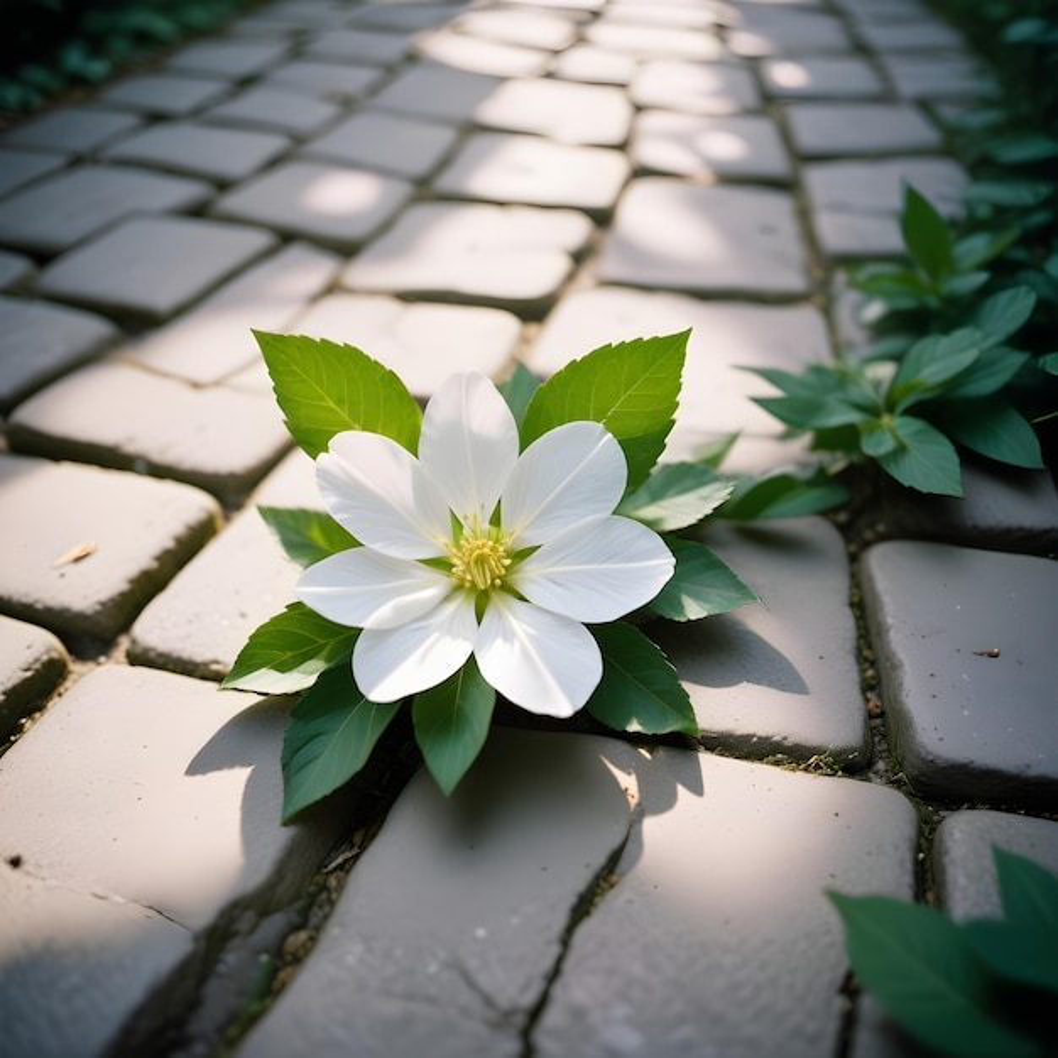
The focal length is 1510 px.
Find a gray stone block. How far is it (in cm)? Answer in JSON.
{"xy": [703, 355], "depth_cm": 56.6}
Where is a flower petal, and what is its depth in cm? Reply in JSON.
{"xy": [597, 570], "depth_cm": 38.1}
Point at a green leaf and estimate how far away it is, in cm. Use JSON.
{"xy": [337, 392], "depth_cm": 39.5}
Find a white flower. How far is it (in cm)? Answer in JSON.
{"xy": [480, 553], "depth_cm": 38.8}
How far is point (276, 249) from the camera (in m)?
0.651
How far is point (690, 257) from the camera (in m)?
0.641
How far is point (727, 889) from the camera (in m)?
0.363
